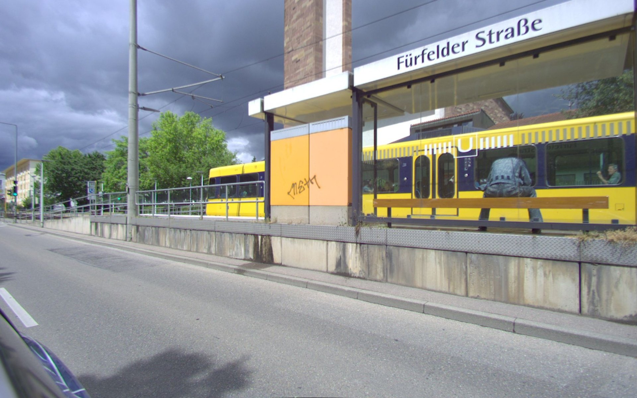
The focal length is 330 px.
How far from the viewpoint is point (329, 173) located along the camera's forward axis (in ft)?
19.7

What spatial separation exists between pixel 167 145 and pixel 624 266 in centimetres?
4034

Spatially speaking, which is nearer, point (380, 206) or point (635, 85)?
point (635, 85)

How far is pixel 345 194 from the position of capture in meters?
5.81

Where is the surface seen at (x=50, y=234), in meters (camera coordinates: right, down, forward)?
(-13.26, 1.81, 16.66)

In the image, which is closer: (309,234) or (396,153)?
(396,153)

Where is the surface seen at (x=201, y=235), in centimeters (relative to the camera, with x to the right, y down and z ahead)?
(-295, 95, 869)

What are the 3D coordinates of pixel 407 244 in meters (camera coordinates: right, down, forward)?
(1.40, 0.68, 4.90)

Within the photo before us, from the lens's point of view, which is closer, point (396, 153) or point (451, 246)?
point (451, 246)

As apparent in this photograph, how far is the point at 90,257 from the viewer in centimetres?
938

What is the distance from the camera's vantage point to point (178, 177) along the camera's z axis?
1391 inches

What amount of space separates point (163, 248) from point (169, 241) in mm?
374

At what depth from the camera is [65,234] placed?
625 inches

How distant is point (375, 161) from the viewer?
6.15m

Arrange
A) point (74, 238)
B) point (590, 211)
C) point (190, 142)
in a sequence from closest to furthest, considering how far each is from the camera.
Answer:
1. point (590, 211)
2. point (74, 238)
3. point (190, 142)

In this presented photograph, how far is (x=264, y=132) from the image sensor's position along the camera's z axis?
7.15 meters

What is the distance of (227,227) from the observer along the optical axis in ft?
26.0

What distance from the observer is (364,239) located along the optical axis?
17.9 feet

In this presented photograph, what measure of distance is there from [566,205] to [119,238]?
13275 millimetres

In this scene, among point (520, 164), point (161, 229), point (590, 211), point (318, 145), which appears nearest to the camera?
point (590, 211)

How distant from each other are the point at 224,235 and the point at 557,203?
259 inches

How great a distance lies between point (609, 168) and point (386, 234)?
6.46m

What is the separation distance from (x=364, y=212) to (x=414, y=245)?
111 centimetres
